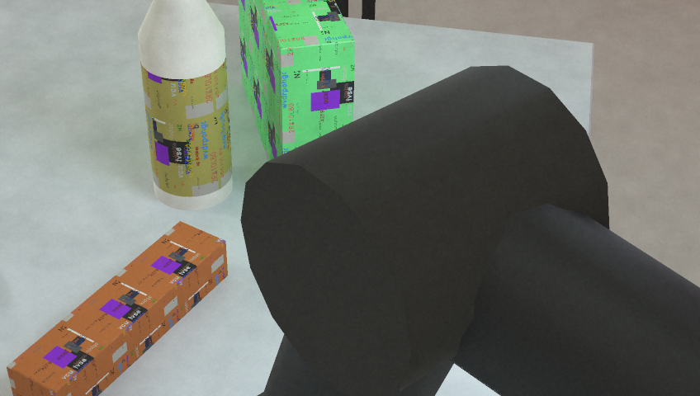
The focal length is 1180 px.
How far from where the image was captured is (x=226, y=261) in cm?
94.8

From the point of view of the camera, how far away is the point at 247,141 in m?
1.109

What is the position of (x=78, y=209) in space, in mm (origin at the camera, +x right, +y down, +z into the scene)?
(-235, 10, 1023)

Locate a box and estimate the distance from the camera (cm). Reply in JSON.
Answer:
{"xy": [297, 73], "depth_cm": 94.4}

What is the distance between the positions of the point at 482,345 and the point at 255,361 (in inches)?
18.63

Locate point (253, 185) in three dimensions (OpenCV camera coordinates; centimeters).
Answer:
(-3.7, -0.5, 45.1)

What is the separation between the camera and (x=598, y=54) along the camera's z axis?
7.987 feet

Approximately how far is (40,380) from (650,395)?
1.696ft

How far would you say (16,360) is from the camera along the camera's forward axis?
827 mm

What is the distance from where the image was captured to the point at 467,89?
0.460 metres

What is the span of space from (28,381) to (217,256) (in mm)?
184

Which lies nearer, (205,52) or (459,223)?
(459,223)

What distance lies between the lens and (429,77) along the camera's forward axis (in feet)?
3.948

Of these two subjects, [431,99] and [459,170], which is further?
[431,99]

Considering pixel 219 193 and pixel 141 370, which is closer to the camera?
pixel 141 370

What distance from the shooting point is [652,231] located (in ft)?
6.489

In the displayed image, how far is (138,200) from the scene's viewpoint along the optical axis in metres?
1.035

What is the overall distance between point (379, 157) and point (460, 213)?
0.035m
